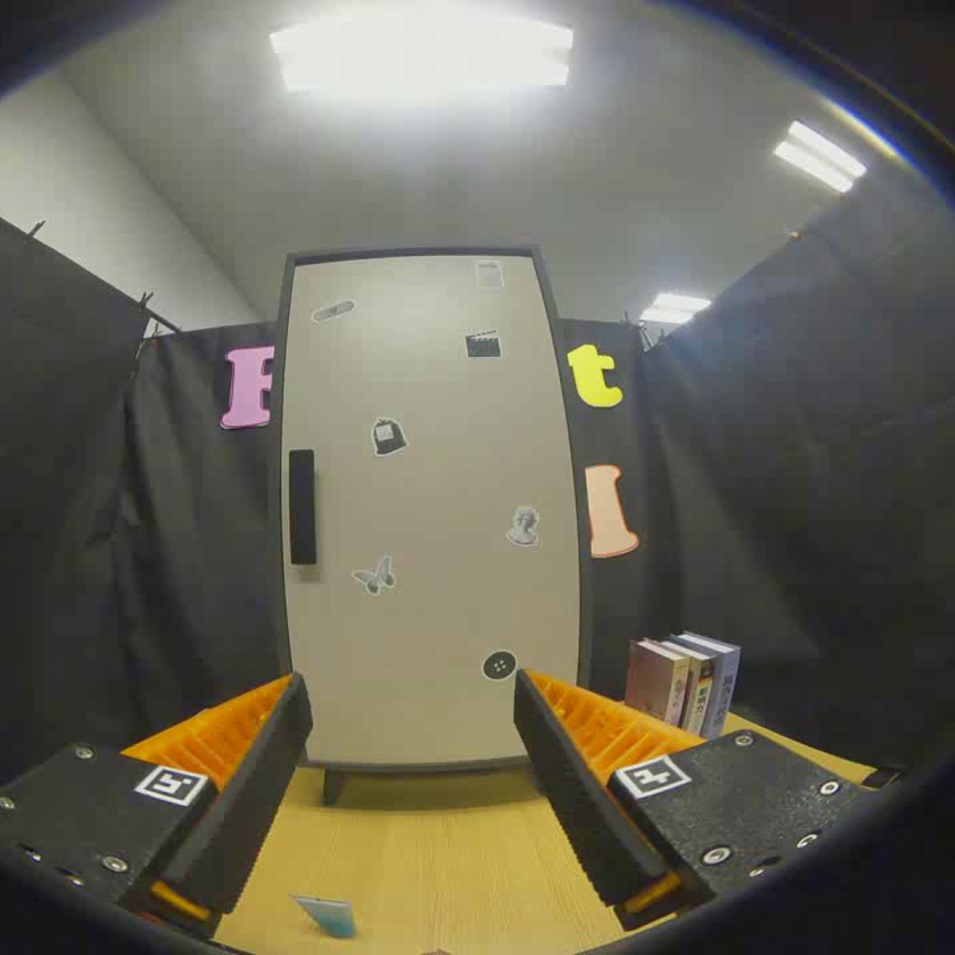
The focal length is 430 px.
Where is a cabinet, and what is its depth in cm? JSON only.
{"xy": [430, 511], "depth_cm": 48.0}
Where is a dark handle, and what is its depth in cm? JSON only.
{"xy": [303, 508], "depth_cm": 47.4}
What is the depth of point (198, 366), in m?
1.35
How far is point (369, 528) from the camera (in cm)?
47.8
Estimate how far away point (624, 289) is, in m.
2.50
